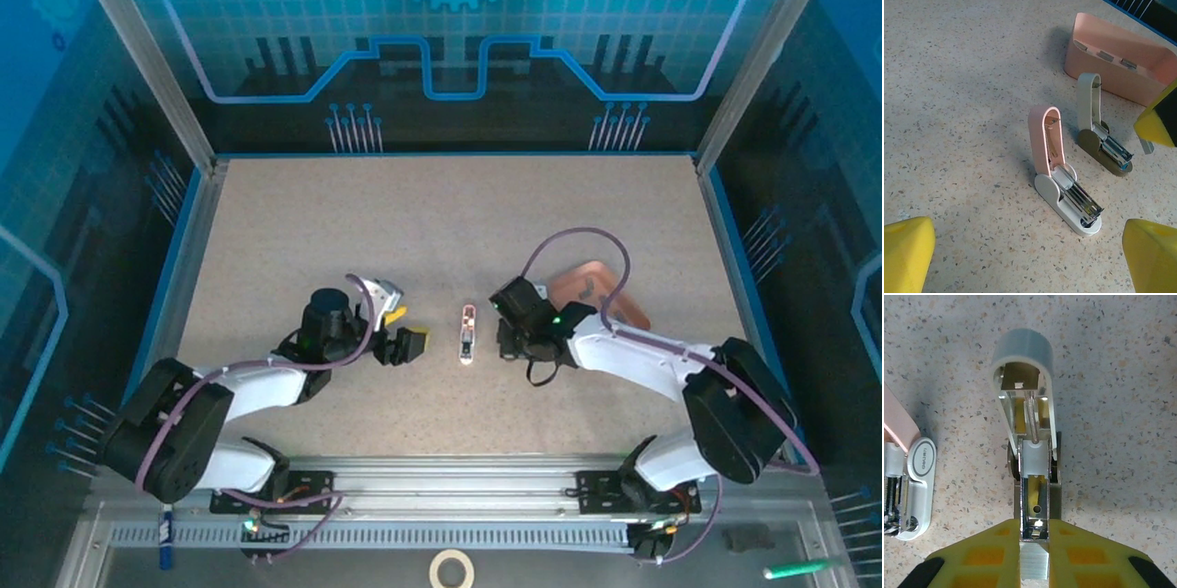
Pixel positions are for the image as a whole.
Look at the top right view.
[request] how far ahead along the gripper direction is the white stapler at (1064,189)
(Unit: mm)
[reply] 92 mm.
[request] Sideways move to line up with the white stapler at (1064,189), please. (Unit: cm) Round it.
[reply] 3 cm to the right.
